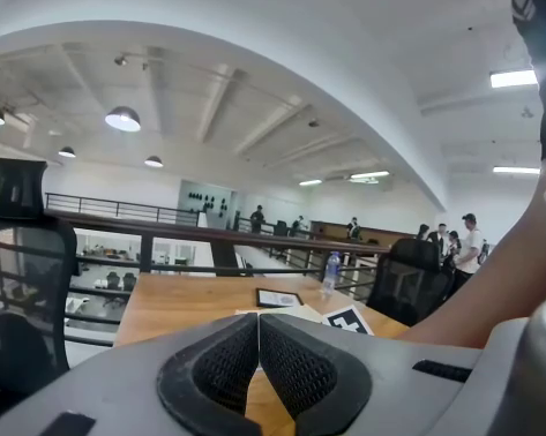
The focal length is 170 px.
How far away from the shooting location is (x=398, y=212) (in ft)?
14.38

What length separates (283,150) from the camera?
210.40 inches

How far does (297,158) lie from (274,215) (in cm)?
213.9

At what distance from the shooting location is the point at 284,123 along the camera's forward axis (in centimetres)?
397.6

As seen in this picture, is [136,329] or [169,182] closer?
[136,329]

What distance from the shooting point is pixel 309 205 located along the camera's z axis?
6.29 metres

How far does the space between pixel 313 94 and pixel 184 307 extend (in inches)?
64.65

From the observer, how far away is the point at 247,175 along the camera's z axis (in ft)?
19.68

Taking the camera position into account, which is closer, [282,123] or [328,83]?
[328,83]

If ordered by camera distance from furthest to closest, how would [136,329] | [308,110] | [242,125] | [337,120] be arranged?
[242,125] > [308,110] > [337,120] > [136,329]

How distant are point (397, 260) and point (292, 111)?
333.1 centimetres

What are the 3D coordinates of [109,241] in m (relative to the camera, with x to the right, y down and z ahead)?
(-4.607, 0.615, 3.678)

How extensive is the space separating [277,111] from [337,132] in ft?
4.69

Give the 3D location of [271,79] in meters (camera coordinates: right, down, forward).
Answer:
(0.014, -1.058, 1.144)

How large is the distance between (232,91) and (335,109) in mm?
2802

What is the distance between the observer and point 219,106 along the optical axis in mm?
3703

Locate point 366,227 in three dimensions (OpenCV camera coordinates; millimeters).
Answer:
(2820, 270, 5006)

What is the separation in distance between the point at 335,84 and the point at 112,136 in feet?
19.47

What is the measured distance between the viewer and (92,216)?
23.22 inches

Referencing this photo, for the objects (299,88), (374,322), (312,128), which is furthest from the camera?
(312,128)

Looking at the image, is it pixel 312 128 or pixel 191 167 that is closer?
pixel 312 128

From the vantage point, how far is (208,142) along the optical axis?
17.164 ft

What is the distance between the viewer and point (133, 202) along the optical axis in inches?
175.49
